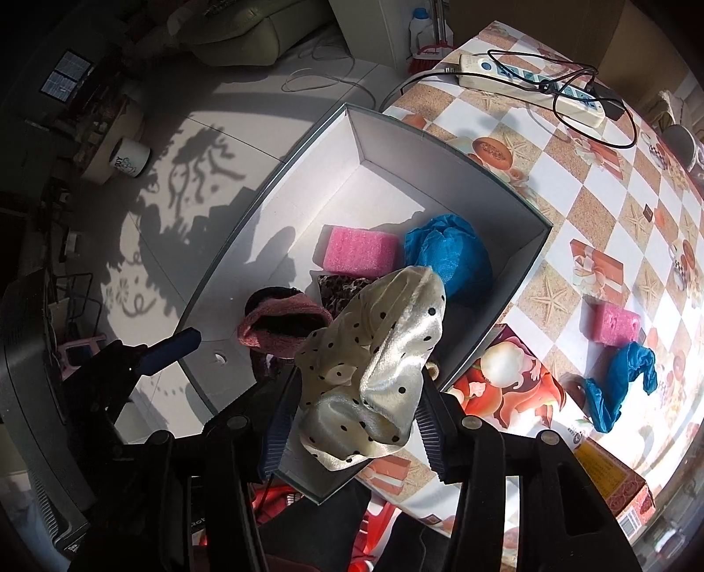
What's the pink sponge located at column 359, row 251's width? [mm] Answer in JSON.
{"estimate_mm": 48}

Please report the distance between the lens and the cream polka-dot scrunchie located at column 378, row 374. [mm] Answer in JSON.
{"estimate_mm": 91}

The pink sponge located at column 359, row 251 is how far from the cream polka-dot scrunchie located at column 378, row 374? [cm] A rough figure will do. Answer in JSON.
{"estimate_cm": 19}

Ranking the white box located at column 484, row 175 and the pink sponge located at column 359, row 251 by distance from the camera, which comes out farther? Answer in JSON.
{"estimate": "pink sponge"}

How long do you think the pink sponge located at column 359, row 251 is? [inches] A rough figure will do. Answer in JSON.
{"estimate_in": 3}

